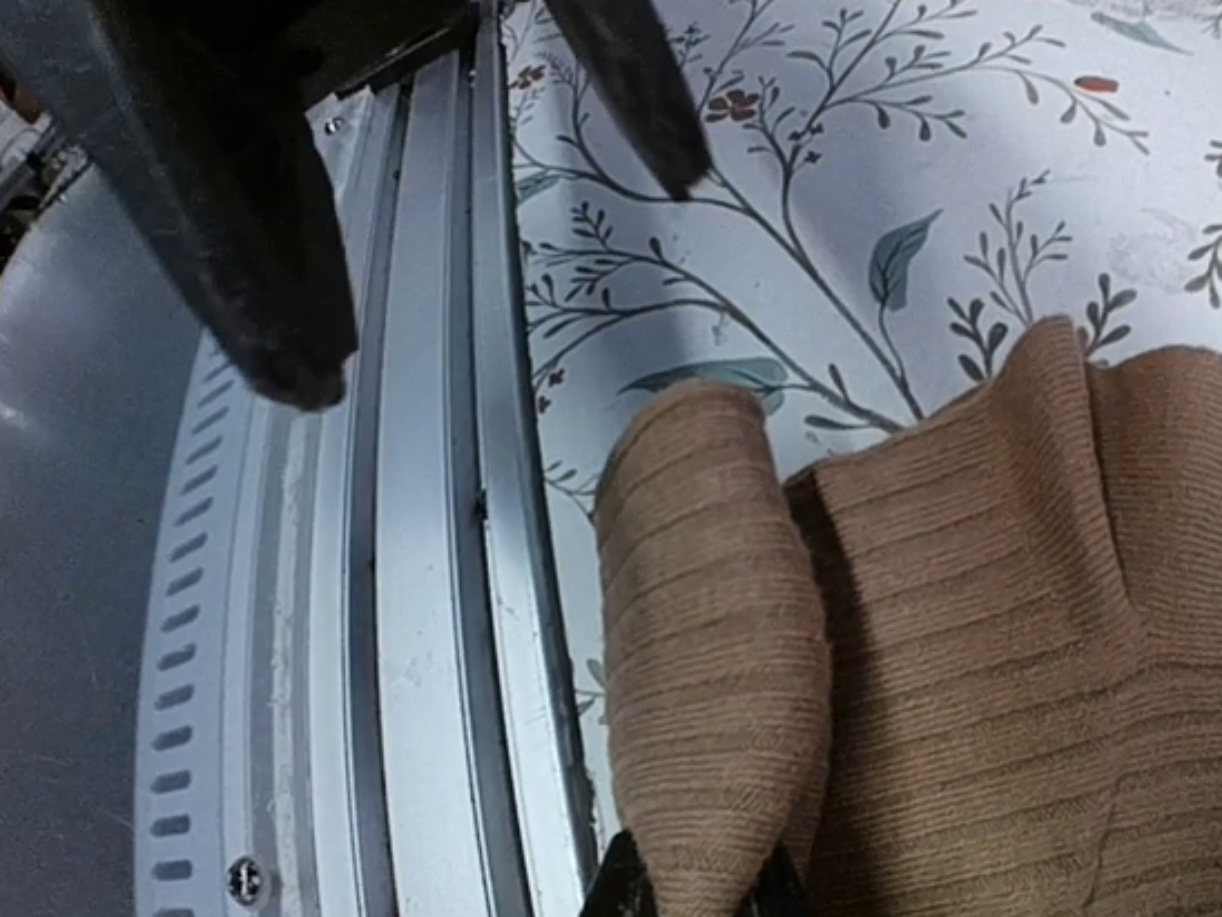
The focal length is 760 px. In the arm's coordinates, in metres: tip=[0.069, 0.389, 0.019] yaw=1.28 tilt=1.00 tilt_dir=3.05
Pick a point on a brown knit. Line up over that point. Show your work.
Brown knit: pixel (1102, 592)
Going straight down, the gripper lands at: (723, 860)
Gap right in the picture ≈ 0.057 m
Gap up in the picture ≈ 0.028 m
Picture right, in the arm's axes = (cos(yaw), sin(yaw)) = (cos(1.28), sin(1.28)) = (0.287, 0.958)
Picture up, in the arm's axes = (-sin(yaw), cos(yaw)) = (-0.958, 0.287)
Move = gap right × picture right + gap up × picture up = 0.057 × (0.287, 0.958) + 0.028 × (-0.958, 0.287) = (-0.010, 0.063) m
Target = tip + move = (0.069, 0.389) + (-0.010, 0.063) = (0.059, 0.452) m
Length of the move = √((-0.010)² + 0.063²) = 0.064 m
Lined up before moving (within 0.02 m)? 0.064 ≥ 0.02, so no
